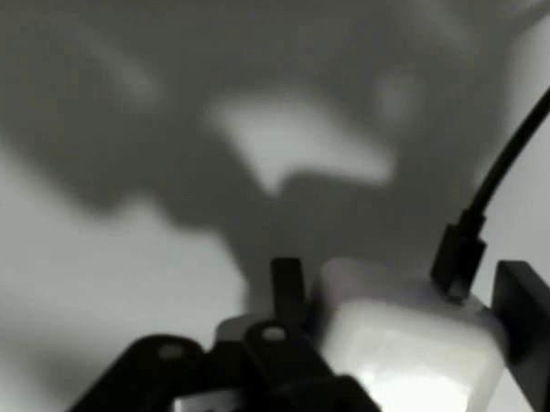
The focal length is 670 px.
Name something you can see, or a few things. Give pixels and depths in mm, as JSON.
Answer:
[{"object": "dark connector", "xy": [457, 259], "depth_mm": 158}]

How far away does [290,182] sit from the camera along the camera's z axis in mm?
175

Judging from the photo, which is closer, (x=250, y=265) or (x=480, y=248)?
(x=480, y=248)

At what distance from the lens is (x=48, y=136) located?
164 mm

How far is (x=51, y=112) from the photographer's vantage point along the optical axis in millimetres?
162

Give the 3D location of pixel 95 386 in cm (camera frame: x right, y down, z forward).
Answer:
(-2.9, 2.9, 10.7)

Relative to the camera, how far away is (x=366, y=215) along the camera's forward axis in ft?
0.59

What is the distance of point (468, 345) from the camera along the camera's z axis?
0.15 metres

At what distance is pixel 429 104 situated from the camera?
0.17 metres

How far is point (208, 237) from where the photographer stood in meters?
0.18

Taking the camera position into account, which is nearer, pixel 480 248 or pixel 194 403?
pixel 194 403

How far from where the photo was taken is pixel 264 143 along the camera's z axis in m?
0.17

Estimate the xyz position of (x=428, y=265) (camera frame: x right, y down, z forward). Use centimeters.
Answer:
(4.3, 1.7, 18.8)

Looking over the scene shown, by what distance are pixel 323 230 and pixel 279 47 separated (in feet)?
0.16

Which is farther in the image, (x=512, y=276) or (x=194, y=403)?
(x=512, y=276)

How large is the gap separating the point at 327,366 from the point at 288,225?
2.70 inches

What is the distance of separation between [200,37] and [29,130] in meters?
0.05

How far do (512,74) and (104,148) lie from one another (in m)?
0.11
